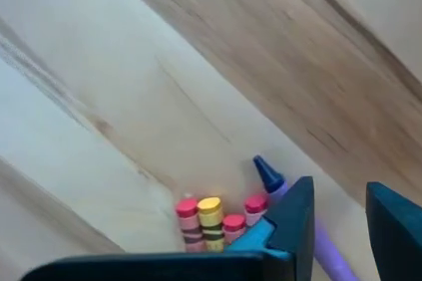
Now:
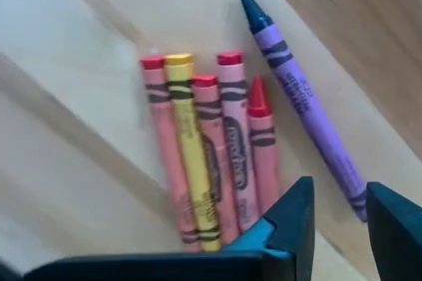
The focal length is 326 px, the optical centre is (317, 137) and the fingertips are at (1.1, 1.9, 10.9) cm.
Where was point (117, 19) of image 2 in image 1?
[155, 172]
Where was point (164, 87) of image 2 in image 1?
[197, 230]
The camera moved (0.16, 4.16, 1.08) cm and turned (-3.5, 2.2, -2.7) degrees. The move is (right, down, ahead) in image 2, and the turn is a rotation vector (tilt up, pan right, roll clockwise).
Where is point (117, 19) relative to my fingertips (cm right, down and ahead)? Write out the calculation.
In image 1: (155, 172)
Lens distortion: small
Without the rotation = (155, 172) rotated by (3.5, -2.2, 2.7) degrees = (139, 144)
Disparity in y = 144 - 19 = 125 px
Pixels from centre = 144 - 137 = 7 px
Depth = (focal length * move down - pixels from centre * move ahead) / disparity = (326 * 4.16 - 7 * 1.08) / 125 = (1356.16 - 7.56) / 125 = 1348.6 / 125 = 10.8 cm
Right of the camera = (x - centre x) * depth / focal length = (117 - 317) * 10.8 / 326 = -6.6 cm
Down from the camera = (y - centre y) * depth / focal length = (19 - 137) * 10.8 / 326 = -3.9 cm
Offset = (right, down, depth) - fingertips = (-6.6, -3.9, 10.8) - (1.1, 1.9, 10.9) = (-7.7, -5.8, -0.1) cm
Between the fingers? no
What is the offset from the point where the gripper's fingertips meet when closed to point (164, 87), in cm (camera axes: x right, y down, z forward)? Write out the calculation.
In image 1: (197, 230)
Lens distortion: small
Without the rotation = (197, 230) rotated by (3.5, -2.2, 2.7) degrees = (181, 204)
Disparity in y = 204 - 87 = 117 px
Pixels from centre = 204 - 137 = 67 px
Depth = (focal length * move down - pixels from centre * move ahead) / disparity = (326 * 4.16 - 67 * 1.08) / 117 = (1356.16 - 72.36) / 117 = 1283.8 / 117 = 11.0 cm
Right of the camera = (x - centre x) * depth / focal length = (164 - 317) * 11.0 / 326 = -5.2 cm
Down from the camera = (y - centre y) * depth / focal length = (87 - 137) * 11.0 / 326 = -1.7 cm
Offset = (right, down, depth) - fingertips = (-5.2, -1.7, 11.0) - (1.1, 1.9, 10.9) = (-6.3, -3.6, 0.1) cm
Between the fingers? no
